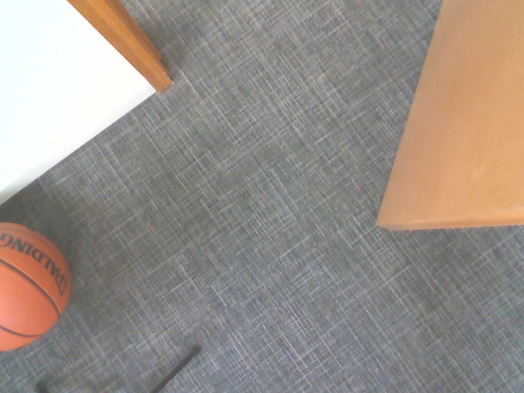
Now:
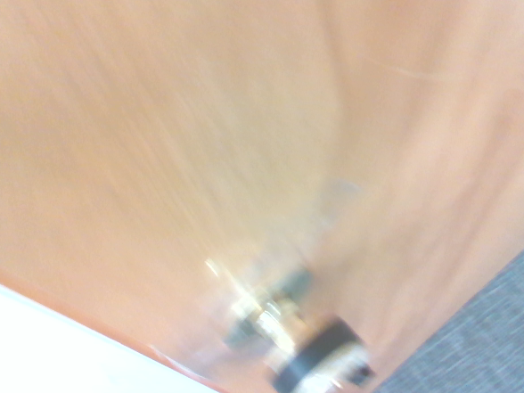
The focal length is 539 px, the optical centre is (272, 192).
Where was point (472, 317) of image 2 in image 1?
out of view
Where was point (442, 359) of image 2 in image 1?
[315, 10]
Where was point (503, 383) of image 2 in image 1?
[371, 31]
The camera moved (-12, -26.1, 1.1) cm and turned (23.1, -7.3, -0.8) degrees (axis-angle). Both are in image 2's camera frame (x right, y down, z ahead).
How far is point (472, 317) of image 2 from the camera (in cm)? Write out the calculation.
Same point in image 1: out of view, so can't triangulate
Depth: about 118.8 cm
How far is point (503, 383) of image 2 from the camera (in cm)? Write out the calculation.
Same point in image 1: (371, 31)
Lens distortion: small
Corrected for the turn = (371, 31) rotated by (-23.1, 7.3, 0.8) degrees = (441, 254)
Shift in y = 254 - 383 = -129 px
Pixels from centre = 254 - 192 = 62 px
Depth = (focal length * move down - pixels from centre * move ahead) / shift = (539 * (-26.1) - 62 * 1.1) / (-129) = (-14067.9 - 68.2) / (-129) = -14136.1 / (-129) = 109.6 cm
